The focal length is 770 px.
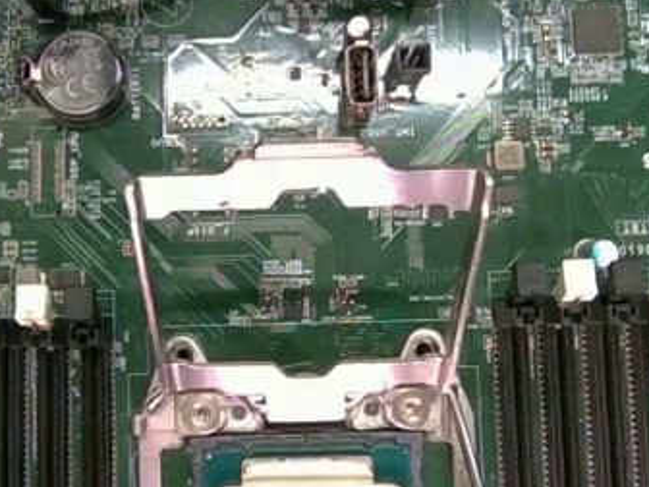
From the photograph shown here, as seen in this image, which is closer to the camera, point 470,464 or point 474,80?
point 470,464

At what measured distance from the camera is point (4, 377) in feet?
0.548

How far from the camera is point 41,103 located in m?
0.175

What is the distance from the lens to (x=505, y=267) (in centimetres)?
18.1

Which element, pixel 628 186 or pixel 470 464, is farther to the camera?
pixel 628 186

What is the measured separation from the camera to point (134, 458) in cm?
16.9

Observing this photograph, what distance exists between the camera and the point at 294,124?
18.1cm

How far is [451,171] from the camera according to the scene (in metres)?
0.182

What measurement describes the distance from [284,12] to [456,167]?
5.5 centimetres

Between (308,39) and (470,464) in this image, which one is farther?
(308,39)

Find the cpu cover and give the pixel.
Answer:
(304, 180)

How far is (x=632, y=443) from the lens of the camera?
17.3cm

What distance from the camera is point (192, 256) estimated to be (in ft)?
0.580

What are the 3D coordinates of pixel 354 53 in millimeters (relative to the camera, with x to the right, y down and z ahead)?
(6, -43, 174)

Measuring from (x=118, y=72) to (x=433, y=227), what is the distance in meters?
0.082

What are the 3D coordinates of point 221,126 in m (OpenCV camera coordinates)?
(-0.025, -0.028, 0.180)

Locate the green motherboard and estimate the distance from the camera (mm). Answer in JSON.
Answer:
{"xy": [24, 165], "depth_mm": 177}

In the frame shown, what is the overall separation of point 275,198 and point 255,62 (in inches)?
1.35

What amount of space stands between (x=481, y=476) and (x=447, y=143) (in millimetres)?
76
